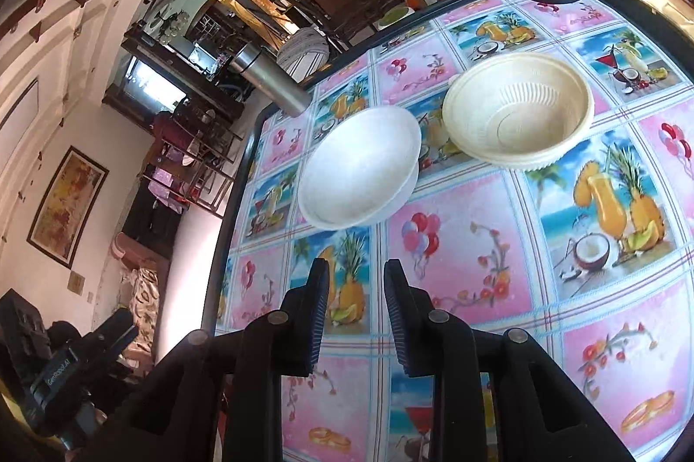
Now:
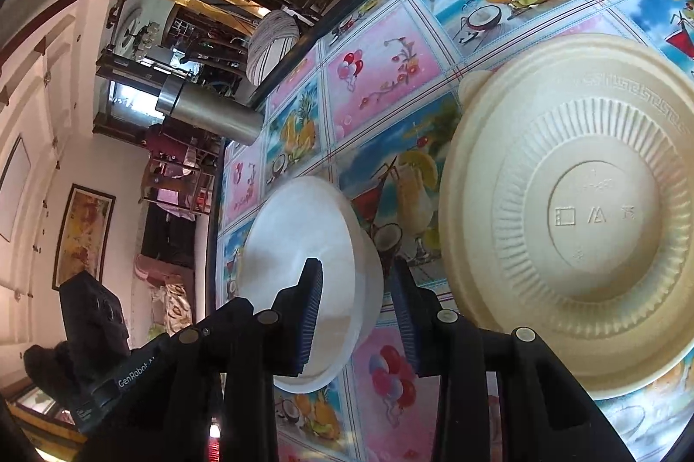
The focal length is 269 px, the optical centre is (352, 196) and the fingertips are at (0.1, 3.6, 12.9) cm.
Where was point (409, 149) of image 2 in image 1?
[435, 109]
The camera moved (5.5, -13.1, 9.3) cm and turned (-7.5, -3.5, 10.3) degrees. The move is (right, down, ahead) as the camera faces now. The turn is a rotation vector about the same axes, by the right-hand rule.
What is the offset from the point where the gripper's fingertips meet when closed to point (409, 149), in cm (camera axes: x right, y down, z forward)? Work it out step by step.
Same point in image 1: (435, 109)
Lens distortion: too large to triangulate
Depth by eye ≈ 19.3 cm
Right of the camera ≈ 4.2 cm
Down from the camera ≈ -3.5 cm
From the fingertips = (right, down, depth) − fingertips = (4.2, -3.5, 19.3) − (0.1, 3.6, 12.9) = (4.1, -7.1, 6.4) cm
If I closed now, would that point be between the fingertips? no
